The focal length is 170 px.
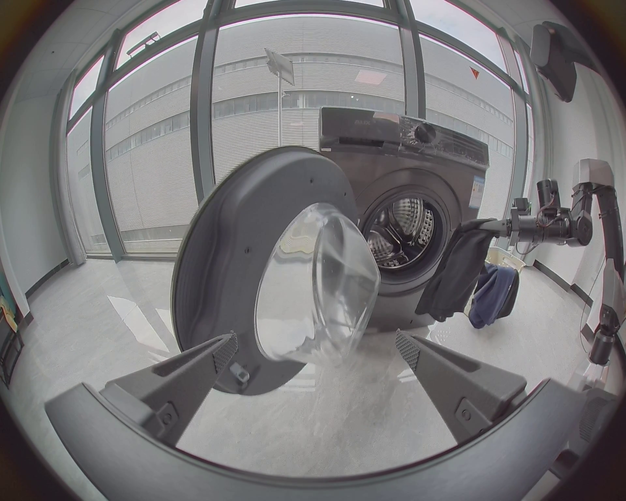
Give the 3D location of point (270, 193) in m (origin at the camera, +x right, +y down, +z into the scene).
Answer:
(-0.043, -0.057, 0.165)

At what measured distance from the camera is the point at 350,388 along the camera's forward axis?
0.49 metres

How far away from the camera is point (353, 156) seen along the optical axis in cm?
40.7

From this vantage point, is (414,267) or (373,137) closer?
(373,137)

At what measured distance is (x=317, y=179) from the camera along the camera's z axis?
231 millimetres

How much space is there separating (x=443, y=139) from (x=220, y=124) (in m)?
1.33

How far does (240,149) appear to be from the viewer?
103.8cm

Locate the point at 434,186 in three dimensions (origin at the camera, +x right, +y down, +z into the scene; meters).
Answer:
(0.374, -0.197, 0.433)

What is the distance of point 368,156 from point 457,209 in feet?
1.19

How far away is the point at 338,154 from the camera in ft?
1.33

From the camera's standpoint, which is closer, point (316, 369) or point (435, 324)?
point (316, 369)

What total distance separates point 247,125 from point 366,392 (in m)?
1.59

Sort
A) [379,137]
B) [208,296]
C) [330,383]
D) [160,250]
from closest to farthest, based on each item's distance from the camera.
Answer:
[208,296] → [379,137] → [330,383] → [160,250]

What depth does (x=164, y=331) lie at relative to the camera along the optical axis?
2.129ft

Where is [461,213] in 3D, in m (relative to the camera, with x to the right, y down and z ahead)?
(0.513, -0.128, 0.460)

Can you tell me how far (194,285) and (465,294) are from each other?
1.688 feet

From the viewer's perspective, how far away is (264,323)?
0.20 meters

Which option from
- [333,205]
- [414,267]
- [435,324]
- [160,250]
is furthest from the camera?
[160,250]

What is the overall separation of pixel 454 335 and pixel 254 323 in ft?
3.16

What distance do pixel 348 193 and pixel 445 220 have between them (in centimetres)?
39.6

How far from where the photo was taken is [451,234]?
1.625 feet

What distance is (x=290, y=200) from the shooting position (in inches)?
7.65

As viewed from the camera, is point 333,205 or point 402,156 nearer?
point 333,205
